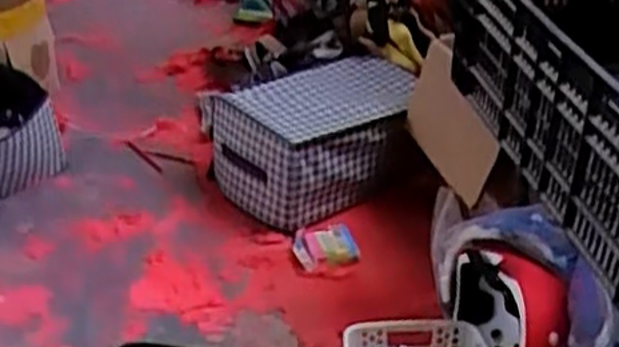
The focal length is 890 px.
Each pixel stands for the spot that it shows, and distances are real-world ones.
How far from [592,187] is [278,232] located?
28.48 inches

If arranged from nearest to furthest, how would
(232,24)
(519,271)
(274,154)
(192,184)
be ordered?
(519,271)
(274,154)
(192,184)
(232,24)

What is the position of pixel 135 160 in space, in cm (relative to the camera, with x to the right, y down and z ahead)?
(-39.9, -2.9, 201.6)

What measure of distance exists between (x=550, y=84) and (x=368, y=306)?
0.46m

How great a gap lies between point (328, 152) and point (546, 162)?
53.6 centimetres

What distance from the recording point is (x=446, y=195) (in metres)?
1.31

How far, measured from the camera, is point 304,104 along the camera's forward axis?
5.514ft

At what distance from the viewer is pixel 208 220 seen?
169.1cm

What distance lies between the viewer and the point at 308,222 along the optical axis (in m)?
1.64

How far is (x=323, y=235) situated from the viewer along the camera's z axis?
5.243 ft

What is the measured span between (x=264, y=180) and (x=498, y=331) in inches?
20.90

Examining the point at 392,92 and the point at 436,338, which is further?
the point at 392,92

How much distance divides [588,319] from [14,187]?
126.6 cm

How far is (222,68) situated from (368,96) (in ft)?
2.37

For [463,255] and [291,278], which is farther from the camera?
[291,278]

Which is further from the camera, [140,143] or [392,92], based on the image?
[140,143]

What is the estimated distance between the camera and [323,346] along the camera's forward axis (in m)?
1.34

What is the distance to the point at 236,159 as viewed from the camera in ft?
5.46

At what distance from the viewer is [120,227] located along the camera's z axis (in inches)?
68.97

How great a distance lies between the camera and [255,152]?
5.299 ft

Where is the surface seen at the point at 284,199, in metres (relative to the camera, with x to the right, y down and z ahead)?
(-0.045, 0.047, 1.612)

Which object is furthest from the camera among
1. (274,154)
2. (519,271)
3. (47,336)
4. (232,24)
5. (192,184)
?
(232,24)

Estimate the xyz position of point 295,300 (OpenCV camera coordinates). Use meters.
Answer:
(-0.024, 0.214, 1.491)
